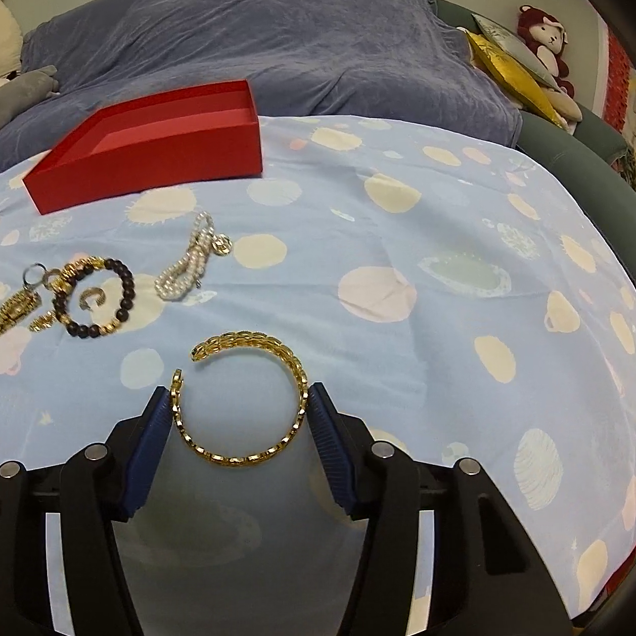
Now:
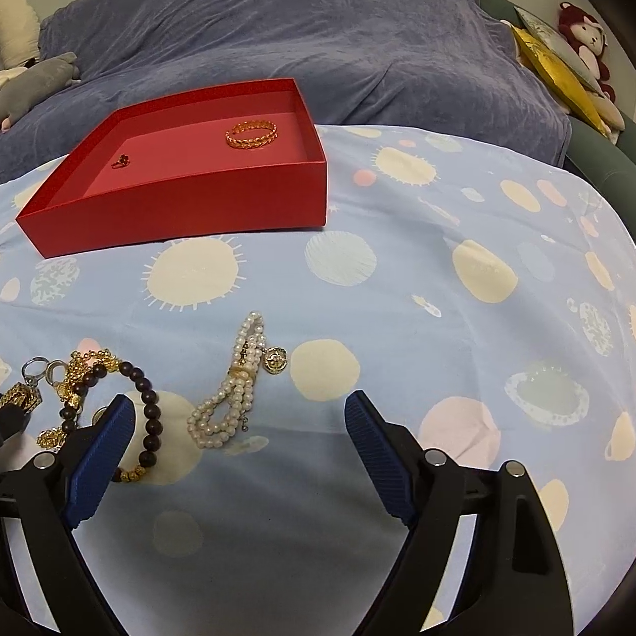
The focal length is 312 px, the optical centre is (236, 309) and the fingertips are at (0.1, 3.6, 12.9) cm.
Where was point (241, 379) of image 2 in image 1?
[195, 251]
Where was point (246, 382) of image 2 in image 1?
[199, 254]
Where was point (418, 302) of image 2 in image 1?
[335, 213]
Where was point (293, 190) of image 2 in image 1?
[236, 146]
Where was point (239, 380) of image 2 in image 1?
[193, 252]
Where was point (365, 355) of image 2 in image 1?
[291, 241]
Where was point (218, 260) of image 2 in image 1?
[181, 197]
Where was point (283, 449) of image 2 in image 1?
[228, 297]
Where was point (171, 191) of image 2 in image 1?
[147, 150]
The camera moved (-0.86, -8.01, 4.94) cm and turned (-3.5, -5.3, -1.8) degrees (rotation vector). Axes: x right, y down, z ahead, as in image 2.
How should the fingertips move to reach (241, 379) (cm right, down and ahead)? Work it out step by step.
In image 1: (195, 251)
Lens distortion: small
Without the rotation = (195, 251) rotated by (3.5, 5.3, 1.8) degrees = (226, 231)
Disparity in y = 231 - 379 = -148 px
Pixels from centre = 231 - 309 = -78 px
Depth = (focal length × move down - pixels from centre × move ahead) / disparity = (312 × (-8.01) - (-78) × 4.94) / (-148) = (-2499.12 - (-385.32)) / (-148) = -2113.8 / (-148) = 14.3 cm
Right of the camera = (x - centre x) × depth / focal length = (241 - 236) × 14.3 / 312 = 0.2 cm
Down from the camera = (y - centre y) × depth / focal length = (379 - 309) × 14.3 / 312 = 3.2 cm
From the fingertips = (right, down, depth) - fingertips = (0.2, 3.2, 14.3) - (0.1, 3.6, 12.9) = (0.1, -0.4, 1.4) cm
Between the fingers? maybe
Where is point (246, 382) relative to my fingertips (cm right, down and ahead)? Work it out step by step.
In image 1: (199, 254)
Lens distortion: small
Without the rotation = (199, 254) rotated by (3.5, 5.3, 1.8) degrees = (230, 234)
Disparity in y = 234 - 382 = -148 px
Pixels from centre = 234 - 309 = -75 px
Depth = (focal length × move down - pixels from centre × move ahead) / disparity = (312 × (-8.01) - (-75) × 4.94) / (-148) = (-2499.12 - (-370.5)) / (-148) = -2128.62 / (-148) = 14.4 cm
Right of the camera = (x - centre x) × depth / focal length = (246 - 236) × 14.4 / 312 = 0.5 cm
Down from the camera = (y - centre y) × depth / focal length = (382 - 309) × 14.4 / 312 = 3.4 cm
From the fingertips = (right, down, depth) - fingertips = (0.5, 3.4, 14.4) - (0.1, 3.6, 12.9) = (0.4, -0.2, 1.5) cm
Between the fingers? maybe
